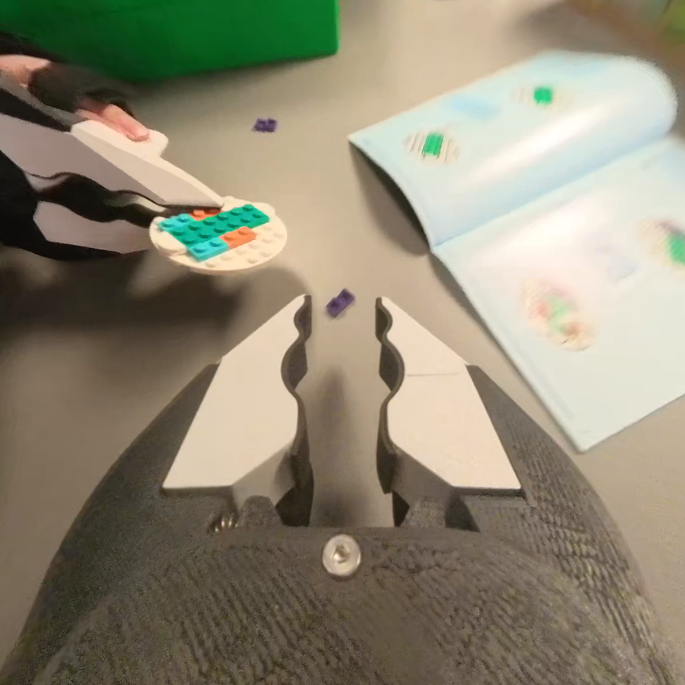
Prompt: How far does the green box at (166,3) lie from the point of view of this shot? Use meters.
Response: Roughly 0.225 m.

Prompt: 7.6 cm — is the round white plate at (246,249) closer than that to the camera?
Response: Nope.

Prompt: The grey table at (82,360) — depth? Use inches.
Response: 7.8 in, roughly.

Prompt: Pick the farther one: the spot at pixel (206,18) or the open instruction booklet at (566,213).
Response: I'd go with the spot at pixel (206,18).

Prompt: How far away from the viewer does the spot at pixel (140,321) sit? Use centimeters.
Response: Close to 20.2 cm.

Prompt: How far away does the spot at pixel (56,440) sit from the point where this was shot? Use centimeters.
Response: 18.2 cm from the camera.

